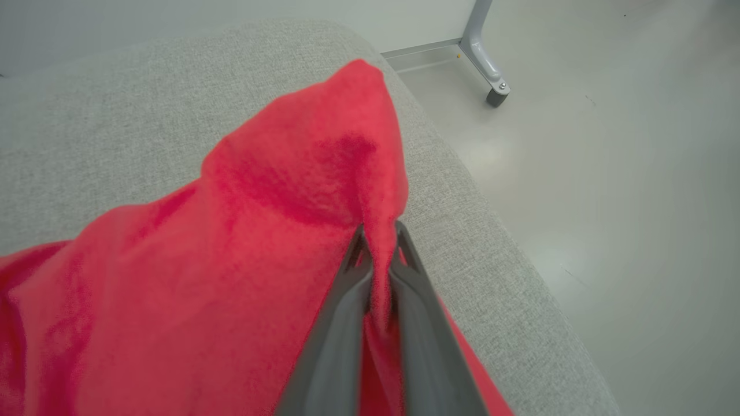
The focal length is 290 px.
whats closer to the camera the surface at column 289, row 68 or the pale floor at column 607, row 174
The surface at column 289, row 68 is in front.
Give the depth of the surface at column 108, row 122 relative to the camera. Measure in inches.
Depth: 7.4 inches.
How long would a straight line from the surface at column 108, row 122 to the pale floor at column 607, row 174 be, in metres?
Estimated: 0.911 metres.
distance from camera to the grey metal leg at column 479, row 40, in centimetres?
Around 74.6 centimetres.
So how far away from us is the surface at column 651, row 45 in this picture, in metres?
The surface at column 651, row 45 sits about 0.983 metres away.
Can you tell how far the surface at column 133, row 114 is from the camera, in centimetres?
About 19.3 centimetres.
